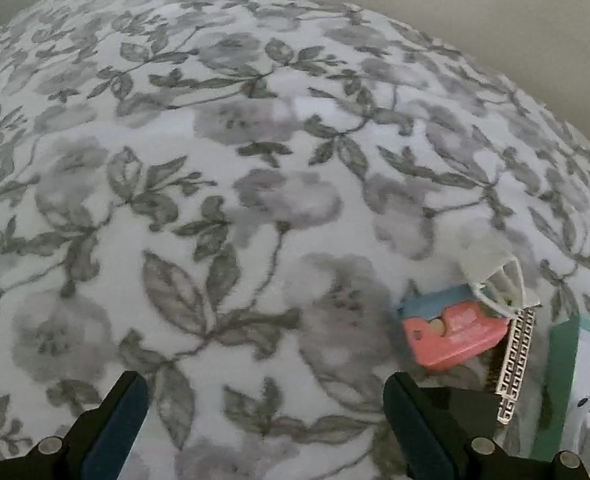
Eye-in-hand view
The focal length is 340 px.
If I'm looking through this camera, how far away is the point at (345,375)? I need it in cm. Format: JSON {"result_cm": 16.8}
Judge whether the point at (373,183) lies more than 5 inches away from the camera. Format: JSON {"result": true}
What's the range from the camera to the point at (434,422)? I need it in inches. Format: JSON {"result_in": 3.1}
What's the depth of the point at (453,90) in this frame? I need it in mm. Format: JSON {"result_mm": 301}
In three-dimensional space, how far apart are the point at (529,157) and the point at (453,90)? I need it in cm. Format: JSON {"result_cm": 10.1}
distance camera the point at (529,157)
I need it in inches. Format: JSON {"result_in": 10.8}
